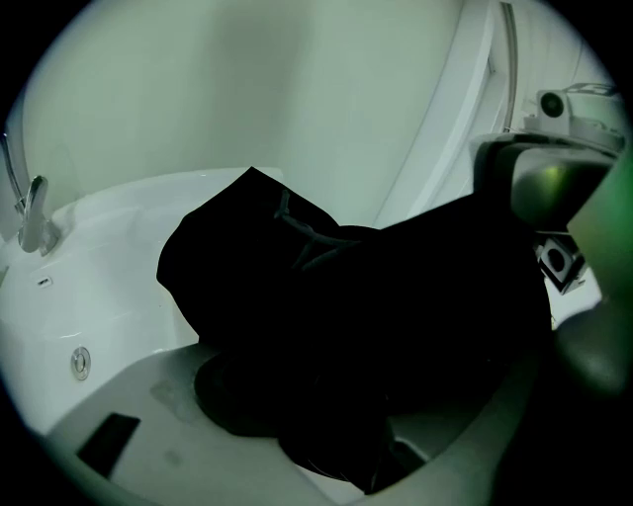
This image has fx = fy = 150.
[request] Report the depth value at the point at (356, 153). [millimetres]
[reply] About 520 millimetres.
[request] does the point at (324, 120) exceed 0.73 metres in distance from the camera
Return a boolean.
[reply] false
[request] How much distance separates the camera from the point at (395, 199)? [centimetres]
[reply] Roughly 82.9 centimetres from the viewpoint.
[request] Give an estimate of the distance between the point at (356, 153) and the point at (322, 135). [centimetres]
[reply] Estimated: 18.0 centimetres.
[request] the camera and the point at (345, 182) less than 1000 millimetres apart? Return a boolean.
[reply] true
